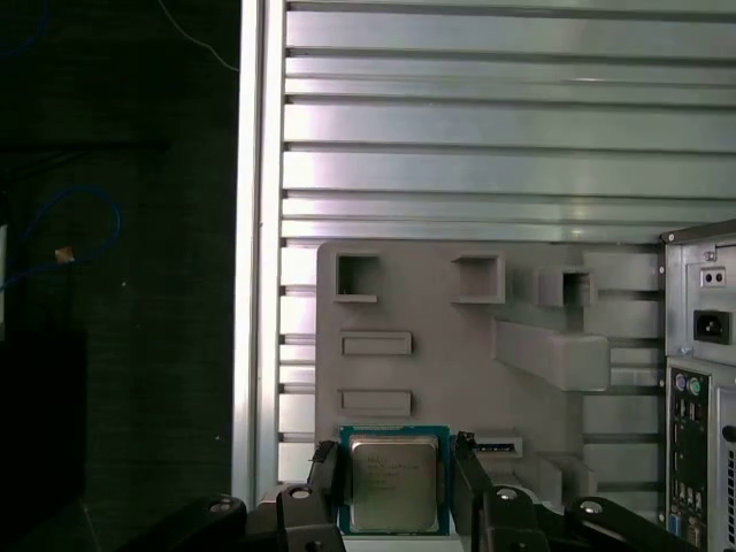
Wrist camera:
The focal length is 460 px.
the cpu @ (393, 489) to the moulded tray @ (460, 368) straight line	0.23 m
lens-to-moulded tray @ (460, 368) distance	0.37 m
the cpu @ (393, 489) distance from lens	0.15 m
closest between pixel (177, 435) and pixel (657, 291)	Pixel (657, 291)
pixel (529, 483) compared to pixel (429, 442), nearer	Pixel (429, 442)
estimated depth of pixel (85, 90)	1.24 m
